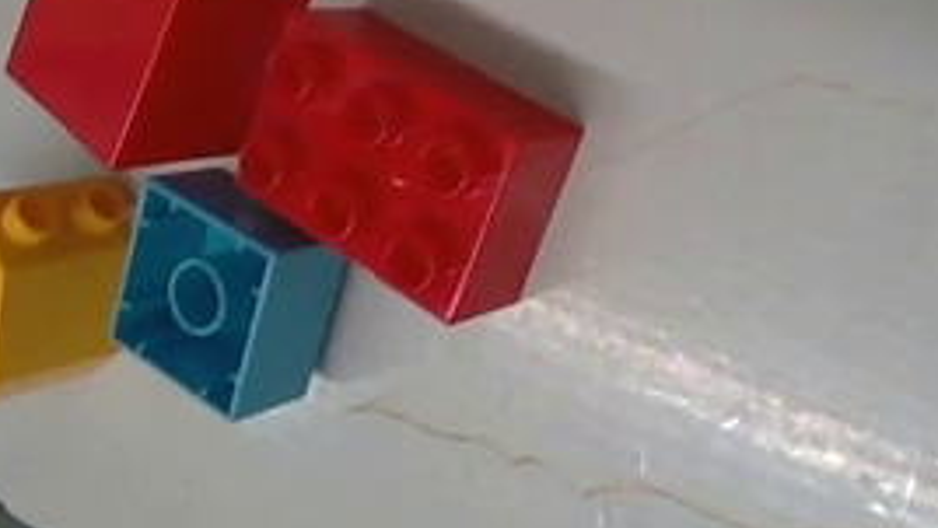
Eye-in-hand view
If a vertical line swept across the image from left to right, which would it hit last: the red lego located at (393, 152) or the yellow lego located at (12, 284)?
[A] the red lego [B] the yellow lego
[A] the red lego
In this photo, which way should my eyes move to go from the yellow lego located at (12, 284) to the blue lego located at (229, 291), left or right?
[A] left [B] right
[B] right
If motion from the red lego located at (393, 152)'s position to the blue lego located at (229, 291)'s position continued one more equal step, would it end up to the right or left of the blue lego located at (229, 291)?
[A] right [B] left
[B] left
